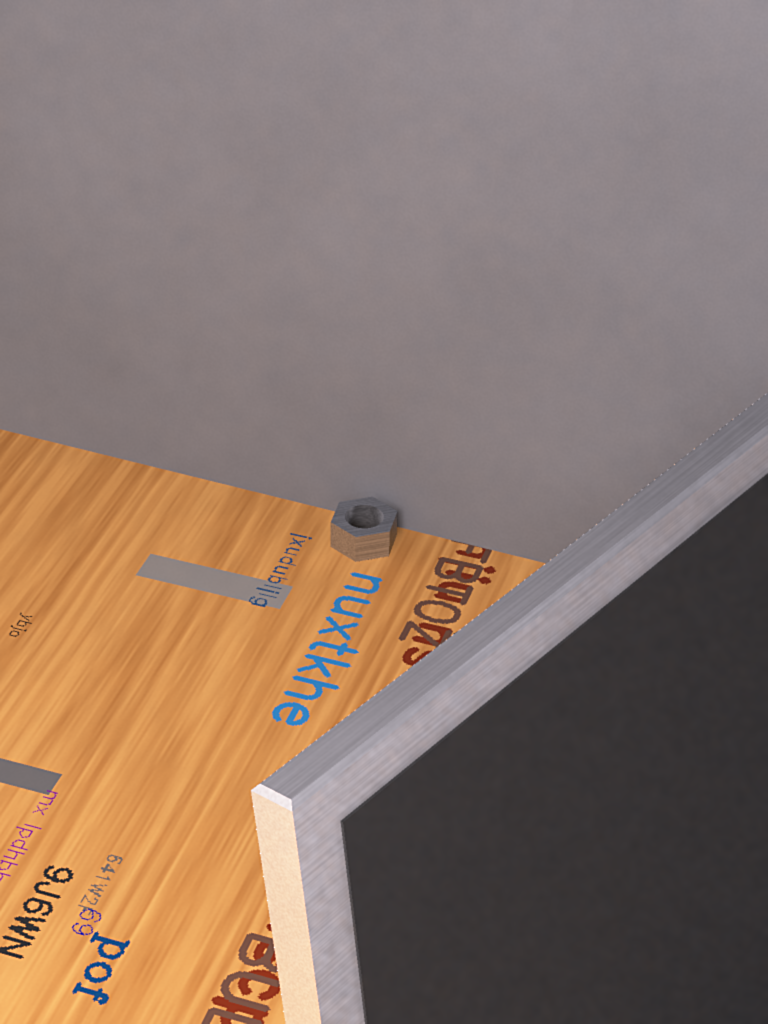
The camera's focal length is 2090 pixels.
Give me the depth of the nut at column 363, row 529. Use a full sentence. -> Along the camera's viewing axis, the nut at column 363, row 529 is 0.662 m out.
In terms of distance to the camera, which is greater: the surface at column 616, row 191 or the surface at column 475, row 635? Use a full sentence. -> From the camera's viewpoint, the farther of the surface at column 616, row 191 and the surface at column 475, row 635 is the surface at column 616, row 191.
Give the depth of the surface at column 589, row 792 relative to the camera. Use a full sentence. -> The surface at column 589, row 792 has a depth from the camera of 0.355 m.
Can you tell how far the surface at column 169, row 145 is from the camera? Use a full sentence. -> The camera sees the surface at column 169, row 145 at a depth of 0.627 m.
